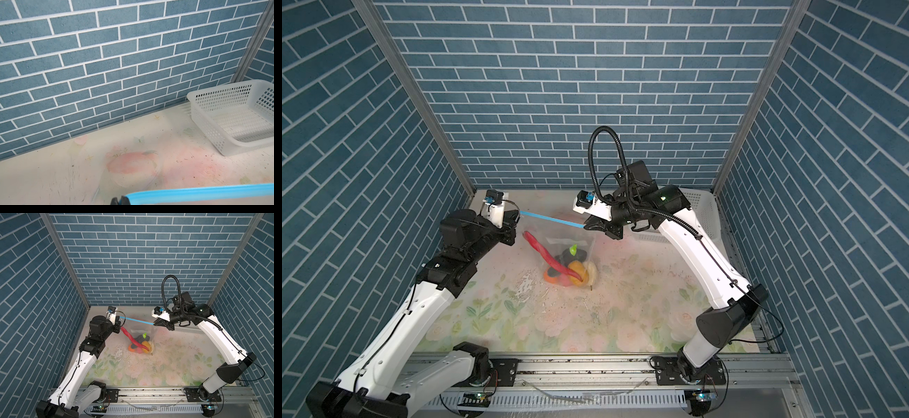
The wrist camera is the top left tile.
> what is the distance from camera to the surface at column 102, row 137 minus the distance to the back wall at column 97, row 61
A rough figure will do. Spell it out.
Seven centimetres
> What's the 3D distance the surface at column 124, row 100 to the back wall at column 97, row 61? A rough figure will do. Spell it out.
Nineteen centimetres
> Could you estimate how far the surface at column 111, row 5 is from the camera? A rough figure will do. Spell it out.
Forty-one centimetres
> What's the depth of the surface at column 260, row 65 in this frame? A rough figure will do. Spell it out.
Seventy-seven centimetres
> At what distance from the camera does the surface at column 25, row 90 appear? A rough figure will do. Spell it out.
Forty centimetres
